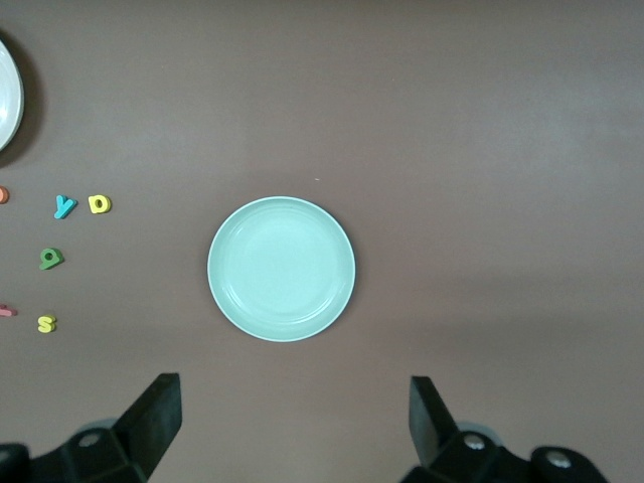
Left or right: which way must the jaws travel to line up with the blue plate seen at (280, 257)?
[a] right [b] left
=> b
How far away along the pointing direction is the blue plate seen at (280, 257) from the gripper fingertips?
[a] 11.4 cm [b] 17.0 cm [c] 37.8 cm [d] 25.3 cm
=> c
